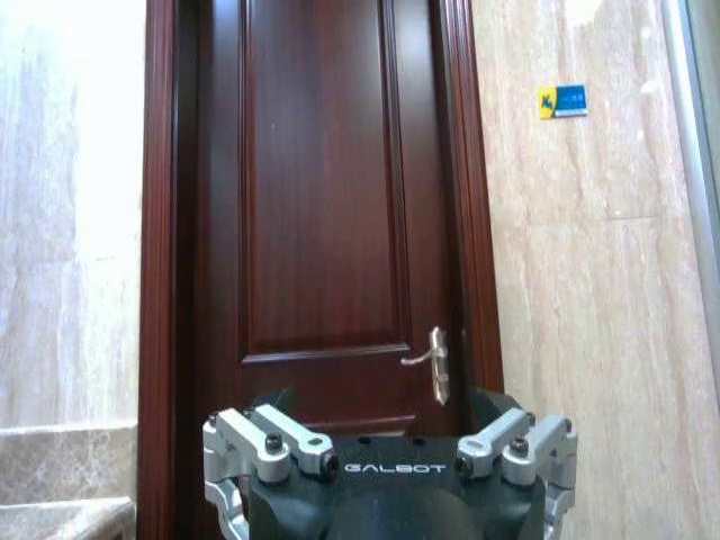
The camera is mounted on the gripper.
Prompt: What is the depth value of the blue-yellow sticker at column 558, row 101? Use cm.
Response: 92.3 cm.

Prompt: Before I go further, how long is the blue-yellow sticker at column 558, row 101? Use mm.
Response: 124 mm.

